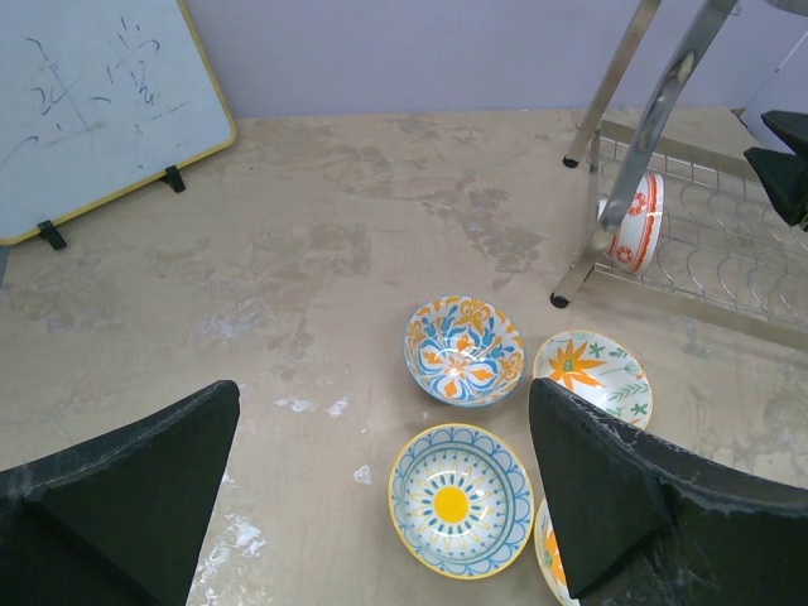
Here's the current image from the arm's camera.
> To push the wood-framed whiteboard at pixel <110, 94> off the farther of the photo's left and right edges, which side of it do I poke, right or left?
left
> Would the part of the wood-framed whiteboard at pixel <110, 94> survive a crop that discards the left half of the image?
no
